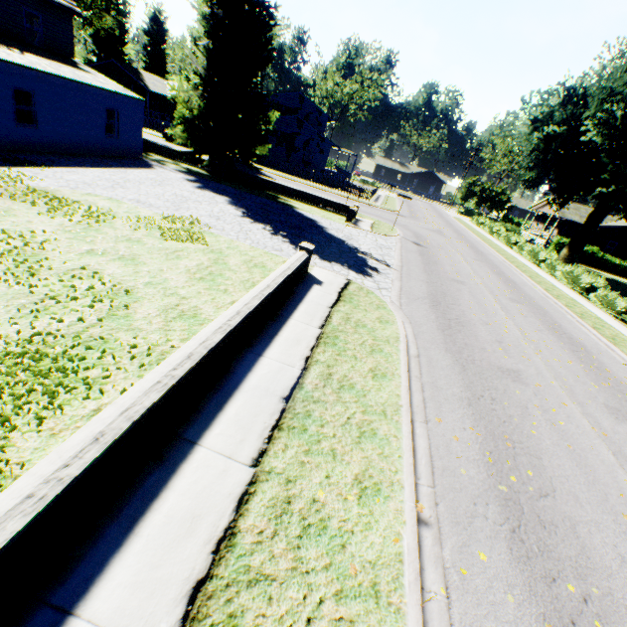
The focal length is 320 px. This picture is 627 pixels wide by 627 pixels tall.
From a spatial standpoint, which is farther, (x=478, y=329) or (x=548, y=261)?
(x=548, y=261)

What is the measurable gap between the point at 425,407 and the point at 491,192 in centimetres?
6634

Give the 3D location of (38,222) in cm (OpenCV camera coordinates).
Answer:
(-757, -252, 871)

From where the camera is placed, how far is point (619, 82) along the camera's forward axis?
19.9m

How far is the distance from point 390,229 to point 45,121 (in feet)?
67.4

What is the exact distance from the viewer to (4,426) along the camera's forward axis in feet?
12.2

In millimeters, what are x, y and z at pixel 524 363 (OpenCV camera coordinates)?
(6131, 1443, 9287)

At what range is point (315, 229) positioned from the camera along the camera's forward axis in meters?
17.2

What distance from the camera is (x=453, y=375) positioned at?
762 cm

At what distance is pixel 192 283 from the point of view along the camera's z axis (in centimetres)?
803

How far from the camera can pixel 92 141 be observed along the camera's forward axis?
59.4 ft

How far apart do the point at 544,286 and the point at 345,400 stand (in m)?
20.3

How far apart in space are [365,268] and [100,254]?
9025 millimetres

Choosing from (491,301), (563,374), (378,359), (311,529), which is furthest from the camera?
(491,301)

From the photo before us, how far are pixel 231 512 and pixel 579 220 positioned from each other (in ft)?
180

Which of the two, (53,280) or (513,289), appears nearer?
(53,280)

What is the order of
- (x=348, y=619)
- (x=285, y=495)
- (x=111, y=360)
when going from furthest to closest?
(x=111, y=360), (x=285, y=495), (x=348, y=619)

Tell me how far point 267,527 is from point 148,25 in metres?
80.3

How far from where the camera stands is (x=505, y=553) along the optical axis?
4052 millimetres

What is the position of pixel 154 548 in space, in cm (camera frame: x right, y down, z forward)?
(-152, 224, 303)

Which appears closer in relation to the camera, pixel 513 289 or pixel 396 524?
pixel 396 524

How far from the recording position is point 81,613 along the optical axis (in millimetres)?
2525

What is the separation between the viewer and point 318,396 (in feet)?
18.0
